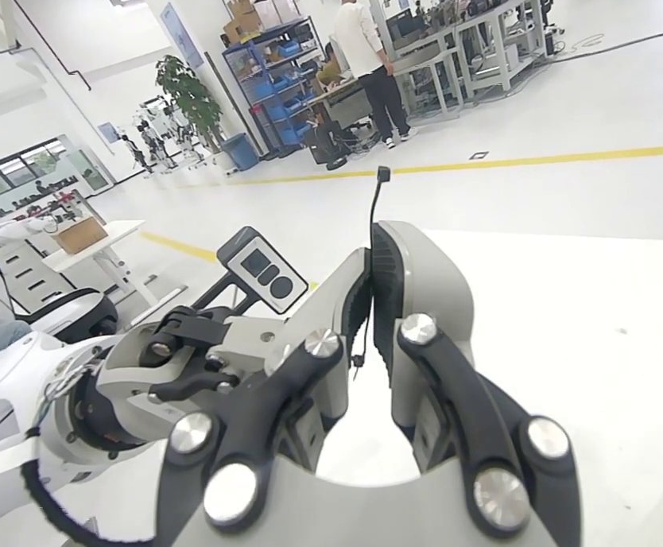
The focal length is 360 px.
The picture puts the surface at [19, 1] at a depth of 5.4 metres.
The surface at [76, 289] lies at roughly 3.2 metres from the camera.
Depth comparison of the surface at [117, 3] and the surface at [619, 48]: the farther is the surface at [117, 3].
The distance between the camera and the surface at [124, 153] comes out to 6.4 metres.
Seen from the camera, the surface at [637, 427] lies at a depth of 0.3 metres.
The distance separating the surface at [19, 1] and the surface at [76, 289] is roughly 5.3 metres.
